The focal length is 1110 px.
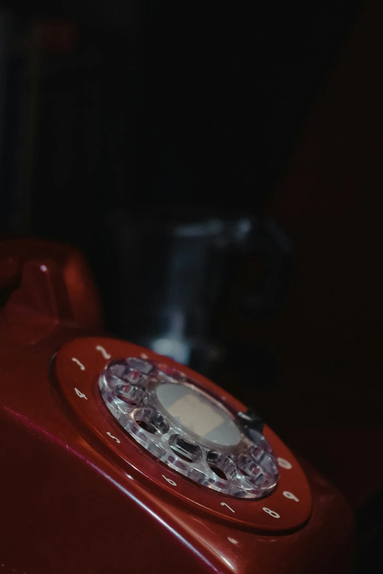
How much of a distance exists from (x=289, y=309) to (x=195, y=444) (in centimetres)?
48

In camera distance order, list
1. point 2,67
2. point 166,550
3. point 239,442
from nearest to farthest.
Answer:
point 166,550 → point 239,442 → point 2,67

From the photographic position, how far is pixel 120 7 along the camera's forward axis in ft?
3.91

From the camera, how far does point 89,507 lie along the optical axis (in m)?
0.55

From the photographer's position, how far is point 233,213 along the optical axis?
3.38 ft

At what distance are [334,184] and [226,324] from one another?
0.61 ft

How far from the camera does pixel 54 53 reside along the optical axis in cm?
102

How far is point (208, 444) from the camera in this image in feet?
2.06

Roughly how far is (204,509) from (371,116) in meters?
0.54

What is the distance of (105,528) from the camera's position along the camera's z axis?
0.54 meters

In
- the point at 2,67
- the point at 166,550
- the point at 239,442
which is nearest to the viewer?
the point at 166,550

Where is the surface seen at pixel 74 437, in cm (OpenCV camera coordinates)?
(-6, 8, 56)

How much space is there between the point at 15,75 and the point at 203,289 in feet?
0.83

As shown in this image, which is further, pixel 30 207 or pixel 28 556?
pixel 30 207

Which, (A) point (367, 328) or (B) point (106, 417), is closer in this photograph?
(B) point (106, 417)

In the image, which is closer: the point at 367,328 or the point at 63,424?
the point at 63,424

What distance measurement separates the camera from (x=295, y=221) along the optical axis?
1070 millimetres

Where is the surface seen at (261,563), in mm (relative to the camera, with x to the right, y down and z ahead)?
(34, 135, 550)

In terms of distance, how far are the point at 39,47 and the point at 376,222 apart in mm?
346

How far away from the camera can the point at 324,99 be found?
103cm

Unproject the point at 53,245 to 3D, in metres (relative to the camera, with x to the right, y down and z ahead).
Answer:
(-0.09, -0.03, 0.71)

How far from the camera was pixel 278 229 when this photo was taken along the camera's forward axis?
100 cm

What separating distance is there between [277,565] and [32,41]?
0.59m
